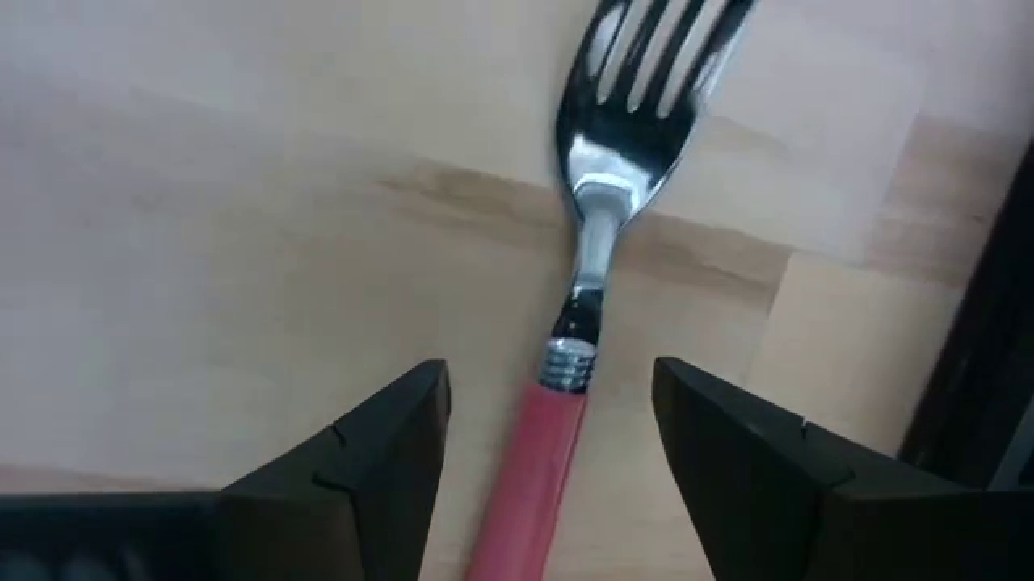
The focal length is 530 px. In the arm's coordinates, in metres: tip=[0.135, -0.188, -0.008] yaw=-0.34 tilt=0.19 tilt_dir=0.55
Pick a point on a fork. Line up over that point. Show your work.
Fork: pixel (622, 137)
Where the gripper would land: (565, 380)
Gap right in the picture ~ 0.009 m
Gap up in the picture ~ 0.049 m
Picture right, in the arm's axes = (cos(yaw), sin(yaw)) = (cos(-0.34), sin(-0.34)) = (0.943, -0.333)
Picture up, in the arm's axes = (-sin(yaw), cos(yaw)) = (0.333, 0.943)
Move = gap right * picture right + gap up * picture up = 0.009 * (0.943, -0.333) + 0.049 * (0.333, 0.943) = (0.025, 0.043) m
Target = tip + move = (0.135, -0.188) + (0.025, 0.043) = (0.160, -0.145) m
Distance to move = sqrt(0.025**2 + 0.043**2) = 0.050 m
Lined up already (within 0.02 m)? 0.050 >= 0.02, so no
